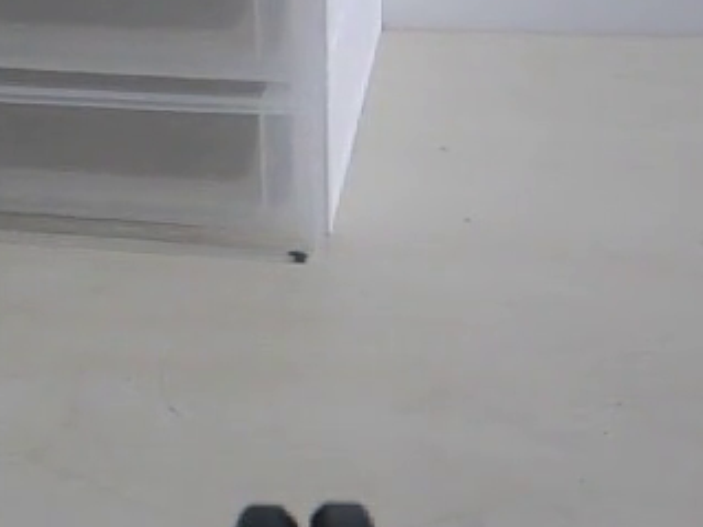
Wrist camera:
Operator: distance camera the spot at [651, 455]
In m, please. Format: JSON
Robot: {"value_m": 0.367}
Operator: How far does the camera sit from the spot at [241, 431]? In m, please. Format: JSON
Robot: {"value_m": 0.379}
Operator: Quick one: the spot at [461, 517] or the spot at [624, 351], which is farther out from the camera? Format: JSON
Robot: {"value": "spot at [624, 351]"}
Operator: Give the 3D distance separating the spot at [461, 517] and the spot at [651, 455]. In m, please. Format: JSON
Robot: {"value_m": 0.071}
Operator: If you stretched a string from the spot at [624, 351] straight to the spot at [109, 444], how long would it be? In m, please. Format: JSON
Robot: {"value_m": 0.194}
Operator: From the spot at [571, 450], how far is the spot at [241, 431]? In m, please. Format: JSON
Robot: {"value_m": 0.114}
